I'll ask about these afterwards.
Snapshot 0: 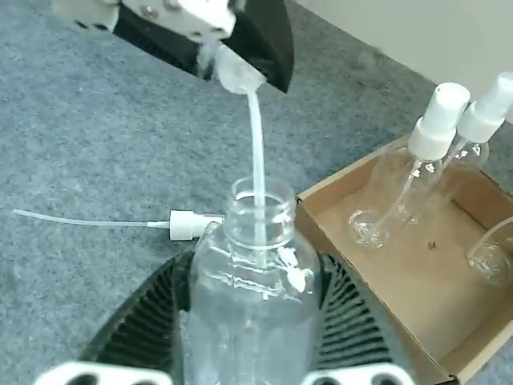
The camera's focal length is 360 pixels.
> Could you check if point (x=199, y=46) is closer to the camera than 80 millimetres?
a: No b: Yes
a
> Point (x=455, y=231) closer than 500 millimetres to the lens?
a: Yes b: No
a
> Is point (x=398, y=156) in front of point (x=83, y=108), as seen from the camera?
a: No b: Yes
b
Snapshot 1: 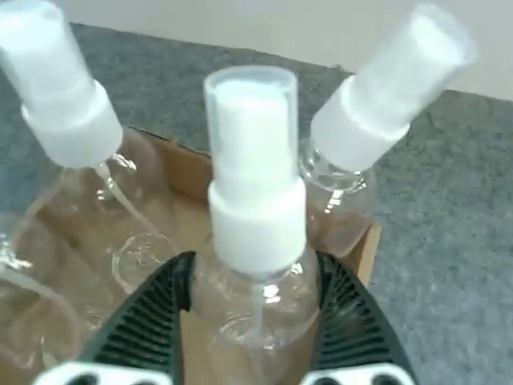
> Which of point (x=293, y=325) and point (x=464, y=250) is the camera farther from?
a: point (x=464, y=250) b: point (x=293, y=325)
a
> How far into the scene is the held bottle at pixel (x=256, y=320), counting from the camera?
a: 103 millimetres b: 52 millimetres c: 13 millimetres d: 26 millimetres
a
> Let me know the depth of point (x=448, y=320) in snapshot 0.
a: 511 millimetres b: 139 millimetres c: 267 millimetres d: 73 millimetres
c
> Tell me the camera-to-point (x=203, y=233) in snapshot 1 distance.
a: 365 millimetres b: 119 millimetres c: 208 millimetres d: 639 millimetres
c
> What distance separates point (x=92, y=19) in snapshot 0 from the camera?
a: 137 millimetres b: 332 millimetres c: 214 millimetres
a
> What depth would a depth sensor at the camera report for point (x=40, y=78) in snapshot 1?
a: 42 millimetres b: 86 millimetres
b
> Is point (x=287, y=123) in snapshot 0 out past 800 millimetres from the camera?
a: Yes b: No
b
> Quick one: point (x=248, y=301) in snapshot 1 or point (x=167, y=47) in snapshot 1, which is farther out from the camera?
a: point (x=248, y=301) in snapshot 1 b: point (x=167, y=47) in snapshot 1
b
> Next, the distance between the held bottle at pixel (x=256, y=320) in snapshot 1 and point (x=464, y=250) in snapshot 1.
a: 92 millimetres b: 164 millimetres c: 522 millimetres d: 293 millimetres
b
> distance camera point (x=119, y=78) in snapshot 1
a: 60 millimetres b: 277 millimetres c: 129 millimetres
b
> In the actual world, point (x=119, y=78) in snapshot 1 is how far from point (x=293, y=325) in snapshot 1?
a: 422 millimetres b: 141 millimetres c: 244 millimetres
c
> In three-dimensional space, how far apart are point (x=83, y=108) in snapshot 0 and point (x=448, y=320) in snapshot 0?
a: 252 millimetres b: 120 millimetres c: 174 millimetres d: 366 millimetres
d
